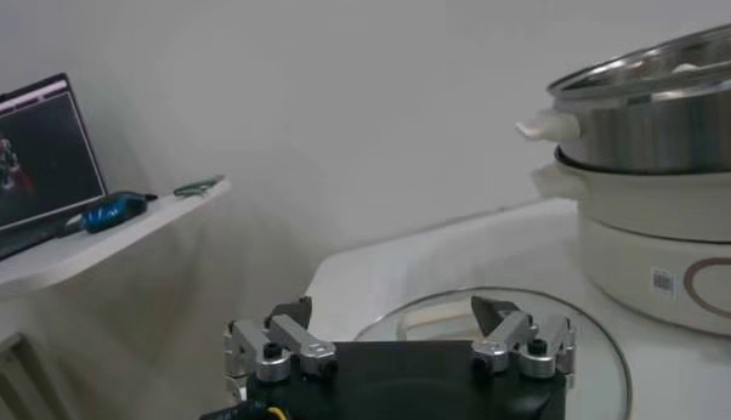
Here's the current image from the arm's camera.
Input: does the camera sit more than 140 cm from the laptop near 34,165
Return JSON.
Output: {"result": false}
Input: Guess how far point 295,1 is from the lens. Answer in centimetres. Return JSON.
Output: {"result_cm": 66.9}
Input: how far point 124,188 from the laptop near 34,165
Answer in centimetres. Return JSON.
Output: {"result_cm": 14.9}
Input: Which has the larger distance to the camera, point 692,397 or point 125,271? Return JSON.
Output: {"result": "point 125,271"}
Input: Estimate the distance between the camera and point 676,291. Answer in centimetres. Return JSON.
Output: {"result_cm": 32.4}
